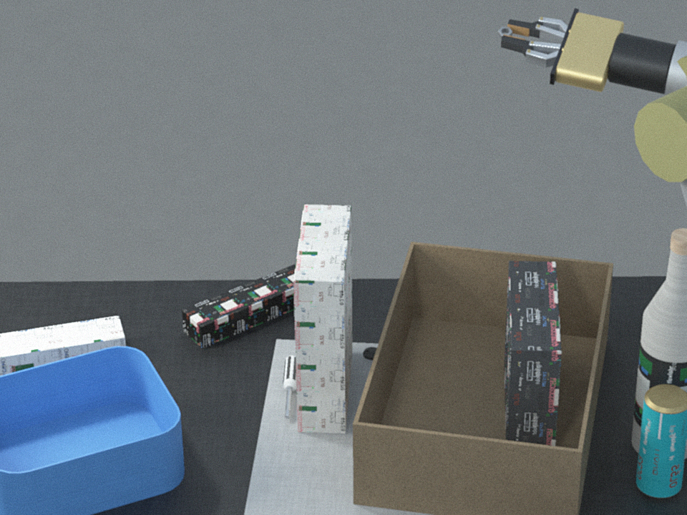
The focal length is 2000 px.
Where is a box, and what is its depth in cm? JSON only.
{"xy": [323, 318], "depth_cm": 234.7}
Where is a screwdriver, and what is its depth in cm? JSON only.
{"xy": [289, 382], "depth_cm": 250.2}
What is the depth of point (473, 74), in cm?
506.8
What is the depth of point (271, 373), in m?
2.545
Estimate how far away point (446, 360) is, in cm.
255.9
